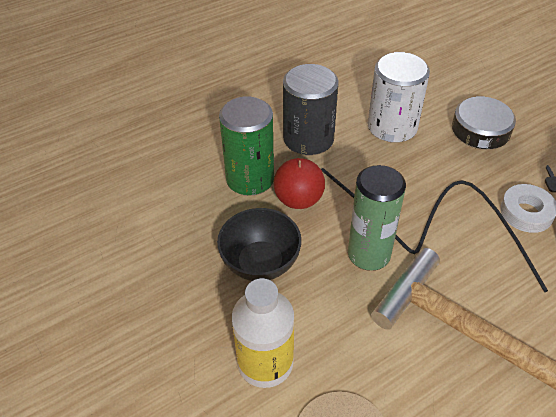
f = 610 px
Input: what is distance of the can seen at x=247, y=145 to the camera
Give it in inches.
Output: 29.1
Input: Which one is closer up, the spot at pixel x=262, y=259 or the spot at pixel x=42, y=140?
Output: spot at pixel x=262, y=259
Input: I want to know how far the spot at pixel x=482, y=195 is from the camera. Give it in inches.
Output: 31.7
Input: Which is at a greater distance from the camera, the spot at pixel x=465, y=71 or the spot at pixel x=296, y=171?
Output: spot at pixel x=465, y=71
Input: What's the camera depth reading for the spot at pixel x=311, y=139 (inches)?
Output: 32.8
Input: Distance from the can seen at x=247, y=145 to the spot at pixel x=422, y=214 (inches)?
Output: 9.7
